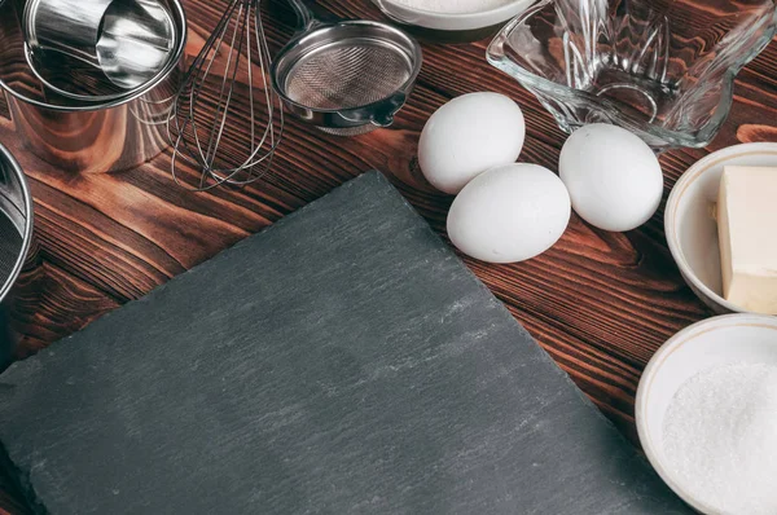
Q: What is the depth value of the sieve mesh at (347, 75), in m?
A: 0.754 metres.
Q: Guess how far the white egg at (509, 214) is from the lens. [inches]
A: 26.5 inches.
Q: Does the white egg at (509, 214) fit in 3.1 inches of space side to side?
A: Yes.
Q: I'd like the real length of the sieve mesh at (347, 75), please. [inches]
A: 2.5 inches.
